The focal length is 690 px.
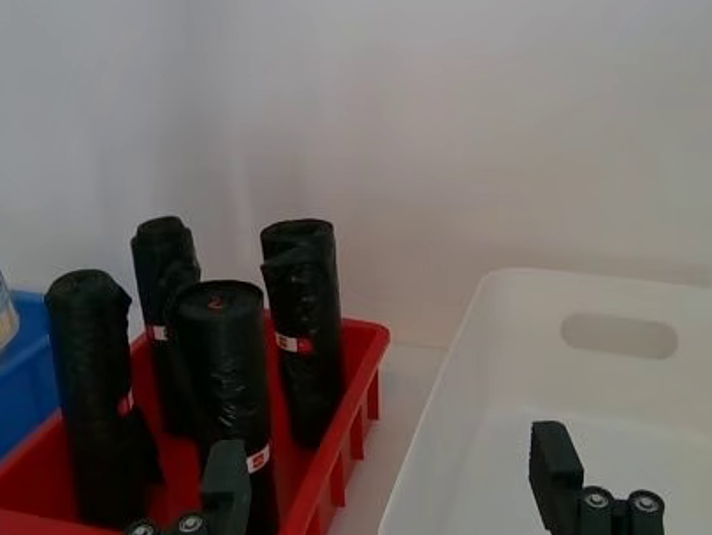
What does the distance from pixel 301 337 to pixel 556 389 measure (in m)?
0.198

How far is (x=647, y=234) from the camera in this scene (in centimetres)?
52.3

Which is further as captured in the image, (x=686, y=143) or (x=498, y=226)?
(x=498, y=226)

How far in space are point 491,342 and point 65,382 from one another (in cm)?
28.0

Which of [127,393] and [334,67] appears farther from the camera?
[334,67]

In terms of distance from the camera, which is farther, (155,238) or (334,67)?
(334,67)

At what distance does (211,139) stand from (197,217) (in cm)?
7.8

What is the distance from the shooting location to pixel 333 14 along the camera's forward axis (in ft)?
1.732

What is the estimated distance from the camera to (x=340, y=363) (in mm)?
476

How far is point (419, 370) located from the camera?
59.0cm

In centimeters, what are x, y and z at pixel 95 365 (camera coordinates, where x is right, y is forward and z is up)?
(-13.9, 37.6, -5.2)

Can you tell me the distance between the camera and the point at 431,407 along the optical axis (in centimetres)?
35.4

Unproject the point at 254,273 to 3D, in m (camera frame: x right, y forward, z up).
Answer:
(-0.095, 0.648, -0.005)

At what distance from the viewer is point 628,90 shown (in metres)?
0.485

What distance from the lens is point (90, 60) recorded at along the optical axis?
0.606 meters

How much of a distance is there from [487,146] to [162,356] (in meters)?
0.286

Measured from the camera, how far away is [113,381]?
386 millimetres

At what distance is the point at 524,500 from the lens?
44.3 centimetres

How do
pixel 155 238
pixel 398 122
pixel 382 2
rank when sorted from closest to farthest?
pixel 155 238
pixel 382 2
pixel 398 122

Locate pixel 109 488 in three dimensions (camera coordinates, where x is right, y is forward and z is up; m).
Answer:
(-0.142, 0.406, -0.127)

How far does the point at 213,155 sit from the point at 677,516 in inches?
17.69

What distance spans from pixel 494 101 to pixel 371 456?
276 millimetres

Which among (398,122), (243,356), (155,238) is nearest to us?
(243,356)
